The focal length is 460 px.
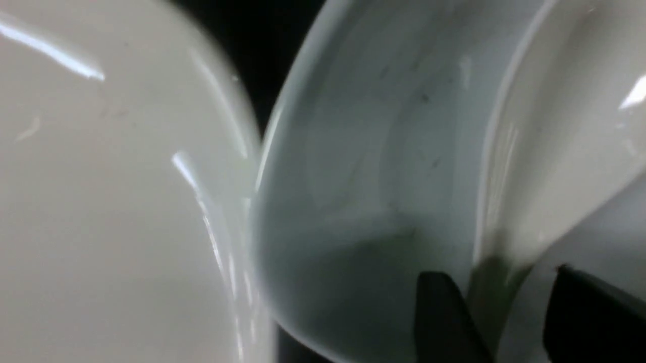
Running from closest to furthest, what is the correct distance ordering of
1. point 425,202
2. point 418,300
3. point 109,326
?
1. point 418,300
2. point 425,202
3. point 109,326

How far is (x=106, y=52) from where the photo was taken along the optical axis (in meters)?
0.10

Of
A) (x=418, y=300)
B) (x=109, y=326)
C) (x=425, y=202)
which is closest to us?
(x=418, y=300)

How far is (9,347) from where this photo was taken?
151 mm

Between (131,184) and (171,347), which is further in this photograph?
(171,347)

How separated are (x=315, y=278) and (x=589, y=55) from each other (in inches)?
3.31

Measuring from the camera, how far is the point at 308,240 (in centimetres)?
11.4

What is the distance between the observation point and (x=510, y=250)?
120 millimetres

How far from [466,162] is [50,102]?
0.10 metres

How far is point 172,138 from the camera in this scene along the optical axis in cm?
11.4

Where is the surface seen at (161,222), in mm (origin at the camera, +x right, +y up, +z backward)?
(-47, -9, -127)

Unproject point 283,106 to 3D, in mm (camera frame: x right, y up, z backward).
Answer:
(-11, 18, -99)

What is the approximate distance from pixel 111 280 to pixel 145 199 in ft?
0.10

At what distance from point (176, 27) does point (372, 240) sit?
6.7 centimetres

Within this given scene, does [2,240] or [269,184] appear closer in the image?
[269,184]

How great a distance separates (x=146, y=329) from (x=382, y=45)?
0.11m

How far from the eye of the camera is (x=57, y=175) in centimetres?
12.1

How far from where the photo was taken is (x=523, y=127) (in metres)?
0.11

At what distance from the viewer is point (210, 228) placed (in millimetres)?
125

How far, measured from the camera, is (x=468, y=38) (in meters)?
0.10

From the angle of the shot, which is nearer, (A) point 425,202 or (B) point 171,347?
(A) point 425,202

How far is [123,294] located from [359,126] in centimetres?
8.9

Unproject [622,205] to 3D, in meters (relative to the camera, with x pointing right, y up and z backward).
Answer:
(0.075, -0.004, -0.119)
